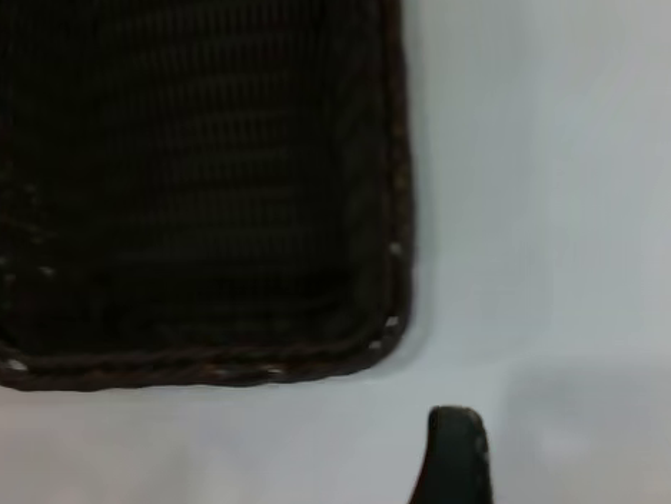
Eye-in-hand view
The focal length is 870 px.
**Question:** Give me the depth of the surface at <126, 291>. Answer in centimeters.
**Answer:** 48.5 cm

**Question:** The surface at <593, 215> — depth, in centimeters?
**Answer:** 45.7 cm

**Question:** Would the black basket at <185, 138> be more than 100 cm from the camera in this shot?
**Answer:** No

